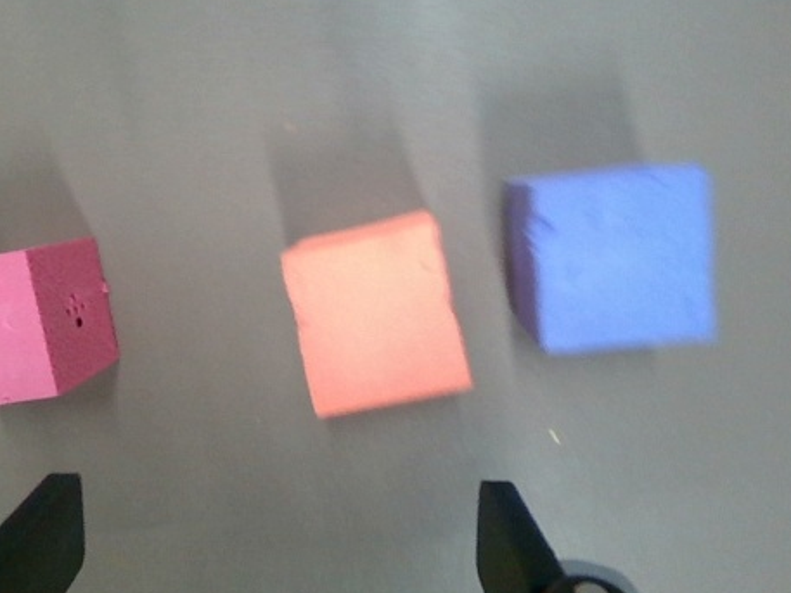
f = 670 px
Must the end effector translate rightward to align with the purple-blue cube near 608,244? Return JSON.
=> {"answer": true}
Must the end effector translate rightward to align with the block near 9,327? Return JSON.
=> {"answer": false}
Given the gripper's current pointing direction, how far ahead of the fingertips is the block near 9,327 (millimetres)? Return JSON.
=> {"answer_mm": 103}
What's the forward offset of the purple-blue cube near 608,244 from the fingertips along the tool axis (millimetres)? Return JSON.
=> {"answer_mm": 77}
